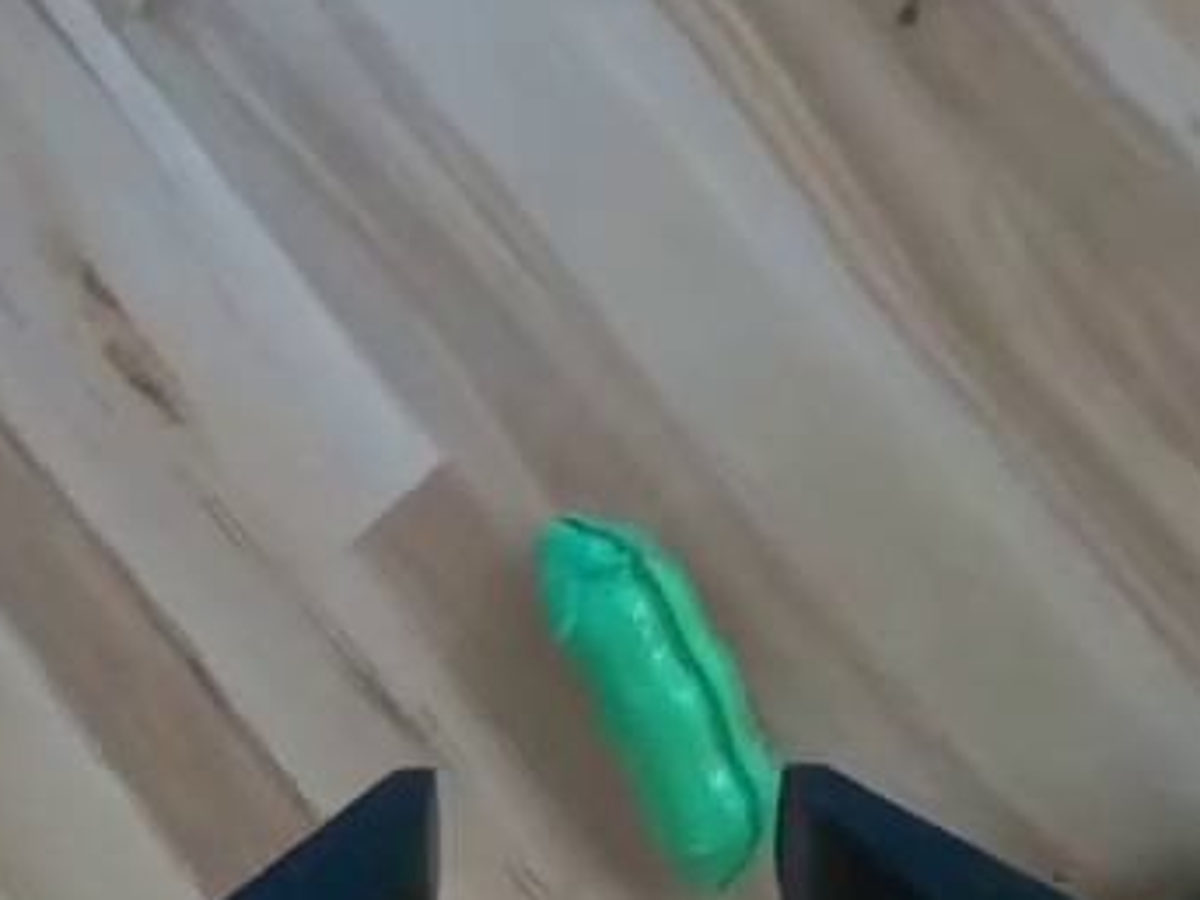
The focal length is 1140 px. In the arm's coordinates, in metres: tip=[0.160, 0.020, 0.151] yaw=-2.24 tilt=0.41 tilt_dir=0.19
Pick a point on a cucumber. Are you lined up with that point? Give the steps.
Cucumber: pixel (652, 702)
Where the gripper would land: (783, 640)
Error right in the picture: about -0.026 m
Error up in the picture: about -0.012 m
Picture right, in the arm's axes = (cos(yaw), sin(yaw)) = (cos(-2.24), sin(-2.24)) = (-0.620, -0.784)
Picture up, in the arm's axes = (-sin(yaw), cos(yaw)) = (0.784, -0.620)
Move = error right * picture right + error up * picture up = -0.026 * (-0.620, -0.784) + (-0.012) * (0.784, -0.620) = (0.007, 0.028) m
Target = tip + move = (0.160, 0.020) + (0.007, 0.028) = (0.167, 0.048) m
Distance to move = sqrt(0.007^2 + 0.028^2) = 0.029 m
Lined up (within 0.02 m)? 0.029 >= 0.02, so no
